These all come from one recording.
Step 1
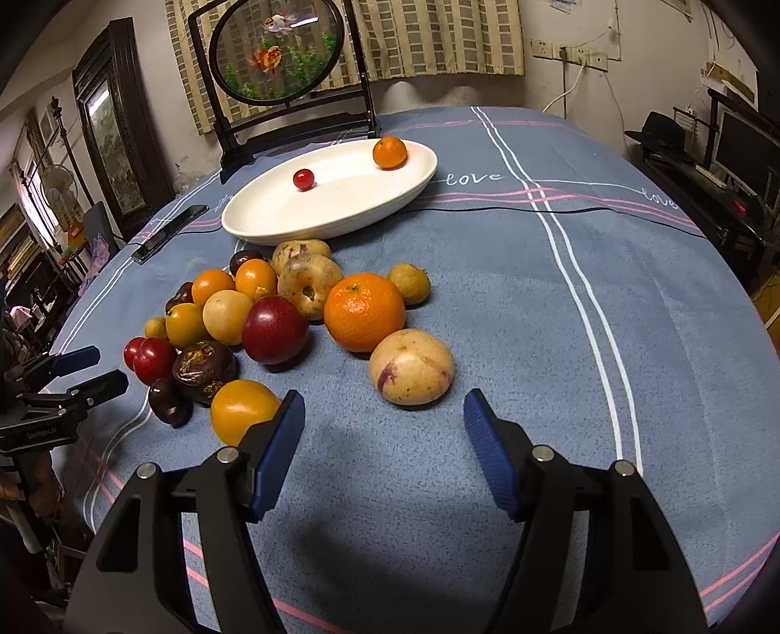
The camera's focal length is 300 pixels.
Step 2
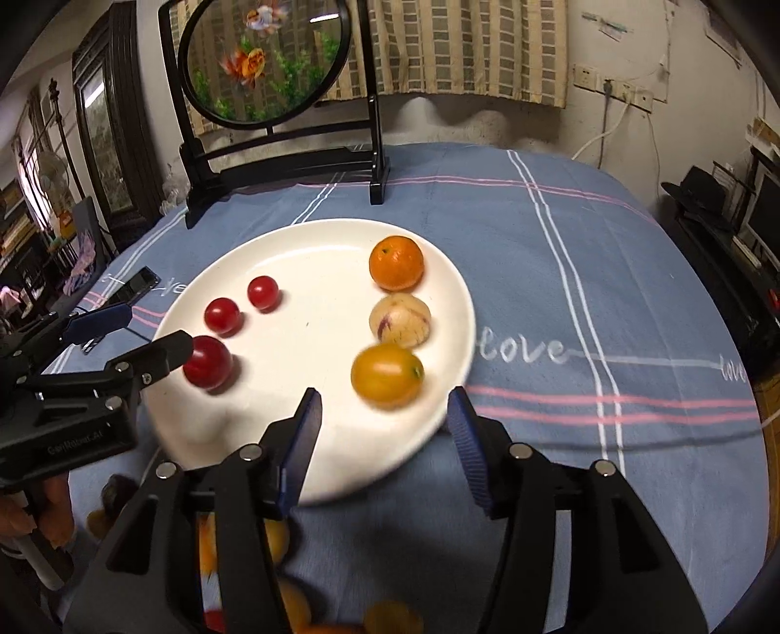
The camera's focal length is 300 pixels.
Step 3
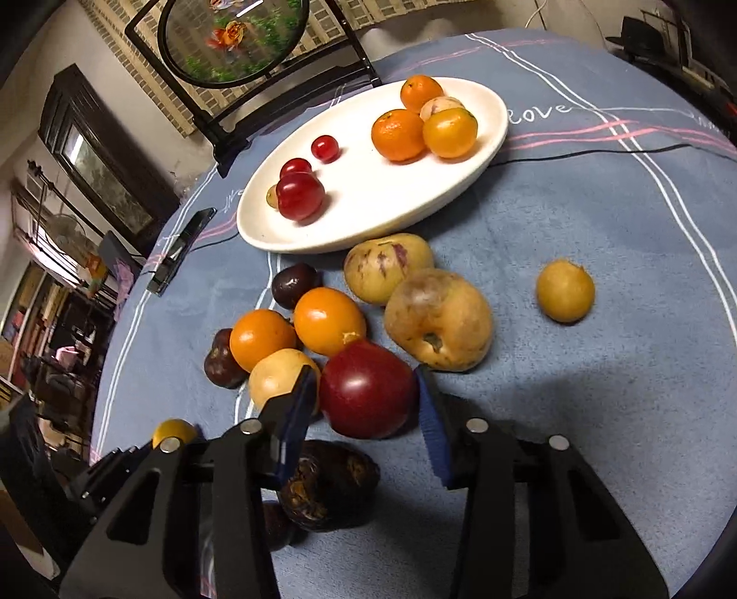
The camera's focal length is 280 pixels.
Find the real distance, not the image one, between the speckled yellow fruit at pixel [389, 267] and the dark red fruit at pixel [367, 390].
2.1 inches.

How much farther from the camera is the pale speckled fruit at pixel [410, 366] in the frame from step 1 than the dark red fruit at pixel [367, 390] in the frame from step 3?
1.3 inches.

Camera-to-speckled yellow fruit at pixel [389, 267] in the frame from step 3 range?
4.9 inches.

